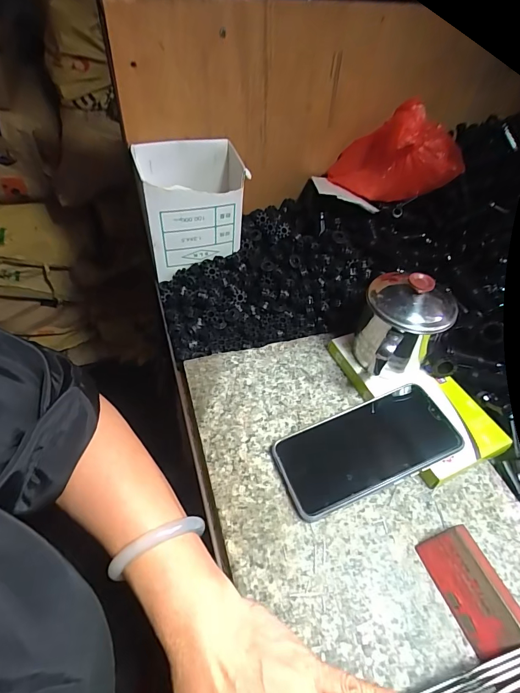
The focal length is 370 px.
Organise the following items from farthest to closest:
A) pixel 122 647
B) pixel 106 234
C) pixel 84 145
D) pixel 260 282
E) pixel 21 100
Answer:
pixel 106 234 > pixel 84 145 > pixel 21 100 > pixel 260 282 > pixel 122 647

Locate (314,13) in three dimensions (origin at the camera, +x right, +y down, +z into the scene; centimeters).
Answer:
(5.6, -34.3, 38.5)

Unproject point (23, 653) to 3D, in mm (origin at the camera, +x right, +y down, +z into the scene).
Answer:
(-129, 168, 204)

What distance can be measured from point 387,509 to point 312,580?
0.09 m

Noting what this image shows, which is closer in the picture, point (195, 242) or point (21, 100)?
point (195, 242)

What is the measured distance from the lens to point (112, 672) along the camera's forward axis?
0.29 metres

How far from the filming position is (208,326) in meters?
0.45

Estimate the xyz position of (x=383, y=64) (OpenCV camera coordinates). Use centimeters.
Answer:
(14.7, -33.7, 44.5)

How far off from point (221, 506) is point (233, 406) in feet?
0.32

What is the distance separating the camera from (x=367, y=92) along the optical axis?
0.47 metres

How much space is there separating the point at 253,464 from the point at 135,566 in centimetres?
12.4

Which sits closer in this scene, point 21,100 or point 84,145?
point 21,100

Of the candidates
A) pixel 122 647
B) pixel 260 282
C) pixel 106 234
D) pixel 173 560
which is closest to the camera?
pixel 173 560

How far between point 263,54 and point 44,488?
42.7 centimetres

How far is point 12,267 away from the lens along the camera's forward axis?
3.122 ft

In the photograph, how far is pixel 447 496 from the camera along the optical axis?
1.082 feet

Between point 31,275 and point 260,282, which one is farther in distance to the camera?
point 31,275

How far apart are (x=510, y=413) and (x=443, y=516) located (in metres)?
0.12

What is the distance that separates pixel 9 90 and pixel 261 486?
0.84 metres

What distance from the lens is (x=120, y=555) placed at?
24.9 centimetres

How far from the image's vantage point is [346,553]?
29.4cm

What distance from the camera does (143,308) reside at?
3.724 ft

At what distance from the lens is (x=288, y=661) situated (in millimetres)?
227
